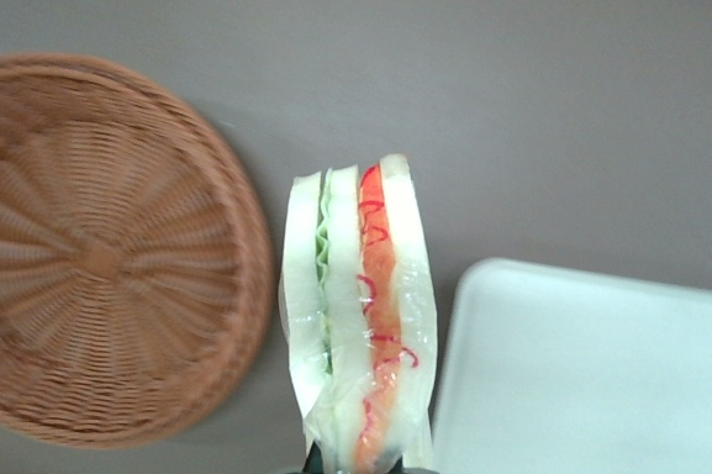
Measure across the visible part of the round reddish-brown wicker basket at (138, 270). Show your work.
Physical size ≈ 27.3 cm
Edges: (136, 74), (136, 443)
Size in pixels = 443 − 74 = 369 px
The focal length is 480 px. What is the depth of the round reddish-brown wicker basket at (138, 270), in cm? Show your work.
Depth = focal length × physical size ÷ size in pixels = 480 × 27.3 ÷ 369 = 35.5 cm
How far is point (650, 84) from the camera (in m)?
0.379
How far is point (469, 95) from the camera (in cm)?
38.0
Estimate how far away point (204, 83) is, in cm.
37.6
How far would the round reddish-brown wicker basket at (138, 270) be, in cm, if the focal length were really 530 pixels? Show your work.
Depth = focal length × physical size ÷ size in pixels = 530 × 27.3 ÷ 369 = 39.2 cm
